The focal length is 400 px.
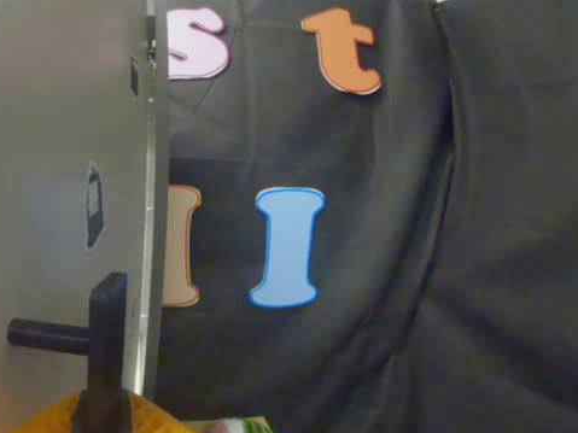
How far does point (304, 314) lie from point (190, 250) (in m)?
0.310

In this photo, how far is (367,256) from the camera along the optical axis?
87.3cm

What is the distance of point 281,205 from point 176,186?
224mm

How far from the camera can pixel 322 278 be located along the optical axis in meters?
0.879

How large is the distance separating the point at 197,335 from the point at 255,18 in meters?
0.826

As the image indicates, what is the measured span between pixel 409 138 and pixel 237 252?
0.483 metres

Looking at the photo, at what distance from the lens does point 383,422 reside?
96.5 centimetres

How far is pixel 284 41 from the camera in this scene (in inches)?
31.91

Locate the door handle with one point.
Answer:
(105,344)

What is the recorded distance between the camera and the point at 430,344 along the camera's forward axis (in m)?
0.890

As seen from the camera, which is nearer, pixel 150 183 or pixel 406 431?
pixel 150 183

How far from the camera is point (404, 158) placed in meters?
0.853

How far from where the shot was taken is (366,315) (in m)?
0.899

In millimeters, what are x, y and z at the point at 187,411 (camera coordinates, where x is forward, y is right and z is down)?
(857, -207, 557)

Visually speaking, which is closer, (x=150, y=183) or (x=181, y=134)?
(x=150, y=183)

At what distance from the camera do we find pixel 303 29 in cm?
81.5

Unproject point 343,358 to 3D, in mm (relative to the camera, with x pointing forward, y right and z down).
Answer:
(918, 161, 381)

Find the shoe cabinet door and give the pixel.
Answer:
(33,148)

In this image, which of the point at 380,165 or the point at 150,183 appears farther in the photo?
the point at 380,165
